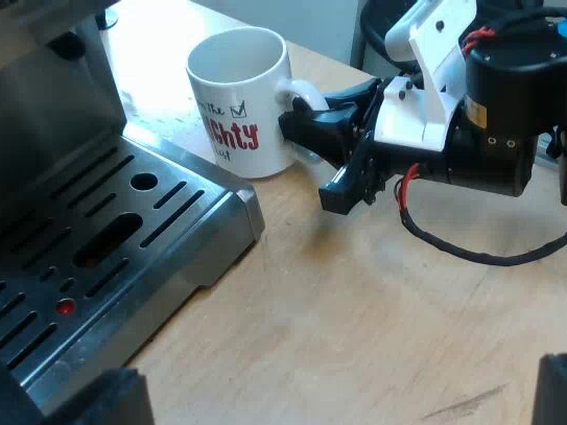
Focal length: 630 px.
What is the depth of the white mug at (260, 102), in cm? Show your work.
Real size ~ 11.7 cm
Endpoints: (233, 29), (285, 168)
Size in the image = sqrt((285 - 233)**2 + (168 - 29)**2) = 148 px
Distance = focal length * real size / size in the image = 630 * 11.7 / 148 = 49.8 cm
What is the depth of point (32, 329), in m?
0.37
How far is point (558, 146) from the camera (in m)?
0.39
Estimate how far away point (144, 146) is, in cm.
48.5
